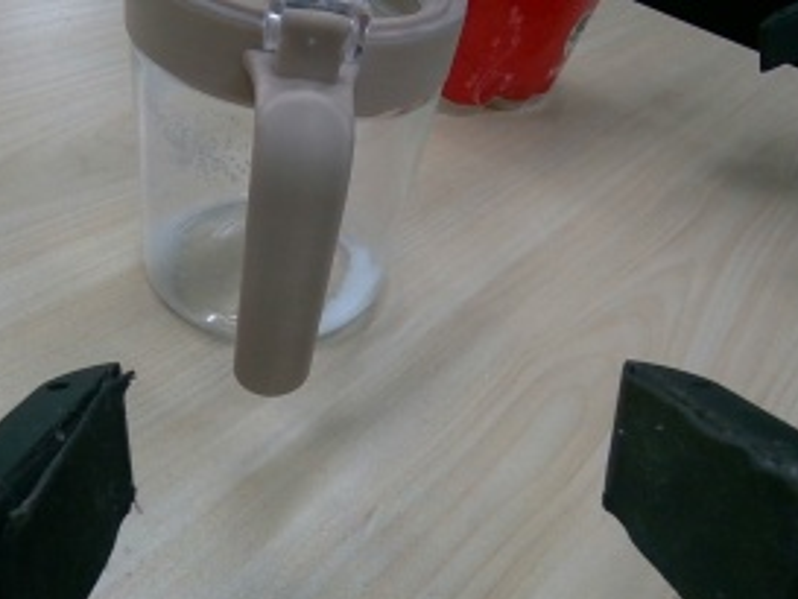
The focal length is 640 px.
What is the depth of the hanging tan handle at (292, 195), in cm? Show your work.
Physical size ≈ 1.8 cm
Opposite edges: (251, 191), (346, 202)
Size in the image = √((346 - 251)² + (202 - 191)²) = 96 px
Distance = focal length × physical size / size in the image = 640 × 1.8 / 96 = 12.0 cm
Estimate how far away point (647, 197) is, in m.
0.291
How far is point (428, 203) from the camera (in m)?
0.254
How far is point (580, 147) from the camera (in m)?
0.314
